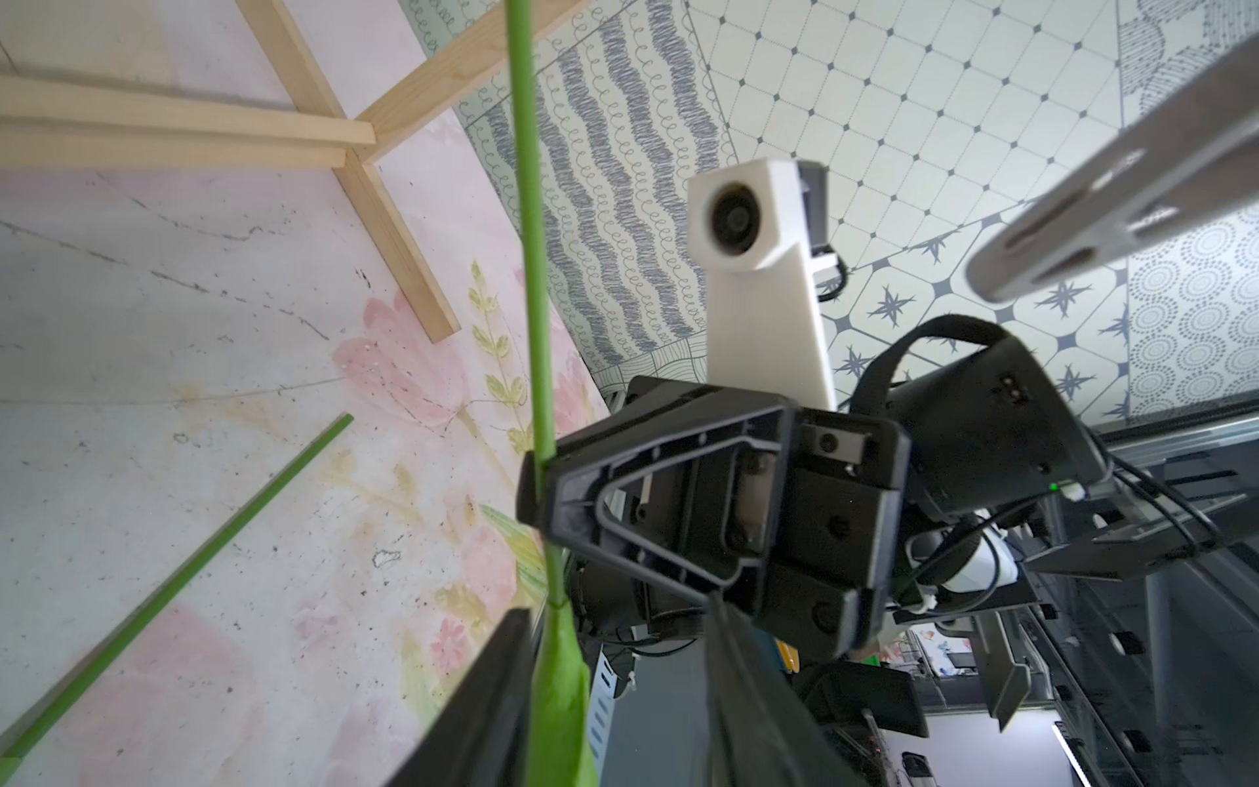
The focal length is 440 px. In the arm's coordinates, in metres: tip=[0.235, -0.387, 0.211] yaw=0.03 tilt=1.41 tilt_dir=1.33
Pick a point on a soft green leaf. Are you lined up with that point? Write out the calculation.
Soft green leaf: at (558, 696)
Going straight down, the gripper lands at: (182, 732)
Error right in the picture ≈ 0.007 m
Error up in the picture ≈ -0.007 m (measured in the arm's xy plane; from this camera angle, the point appears above the landing spot)
Picture right, in the arm's axes = (cos(yaw), sin(yaw)) = (cos(0.03), sin(0.03)) = (1.000, 0.030)
Picture up, in the arm's axes = (-sin(yaw), cos(yaw)) = (-0.030, 1.000)
Move = error right * picture right + error up * picture up = 0.007 * (1.000, 0.030) + (-0.007) * (-0.030, 1.000) = (0.007, -0.007) m
New position = tip + move = (0.235, -0.387) + (0.007, -0.007) = (0.242, -0.394) m
Length of the move = sqrt(0.007^2 + (-0.007)^2) = 0.010 m
Lined up (within 0.02 m)? 0.010 < 0.02, so yes
